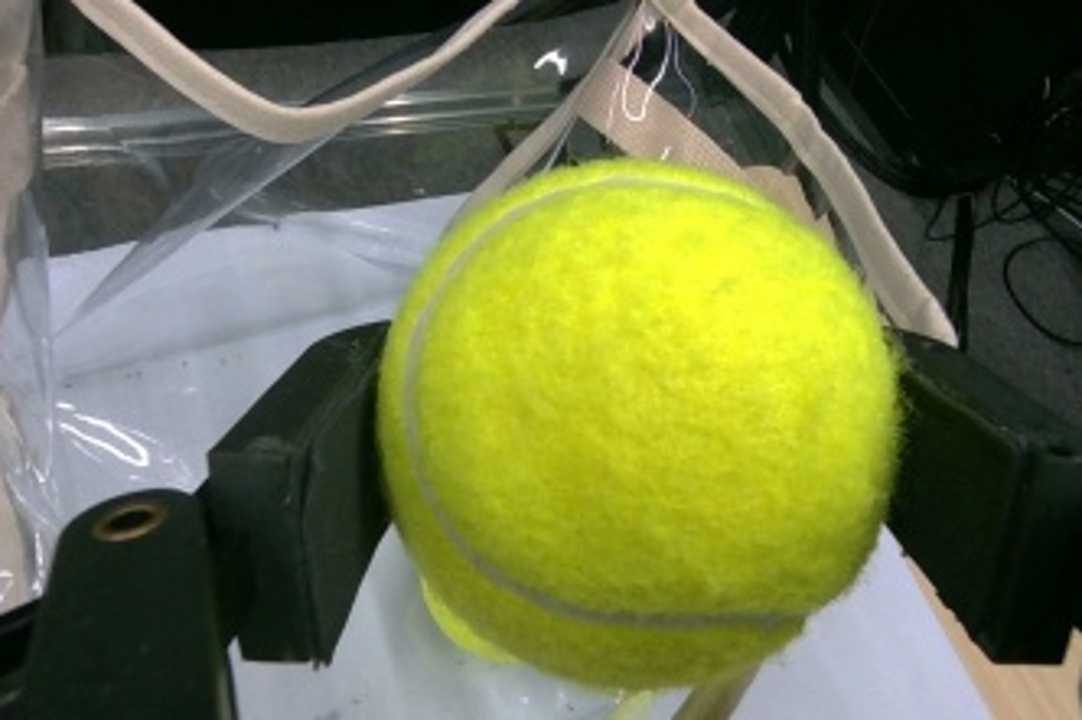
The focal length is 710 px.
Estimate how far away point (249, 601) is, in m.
0.069
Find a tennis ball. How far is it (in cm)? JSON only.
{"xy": [637, 415], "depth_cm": 6.9}
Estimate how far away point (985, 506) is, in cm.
7.2
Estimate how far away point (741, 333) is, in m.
0.070
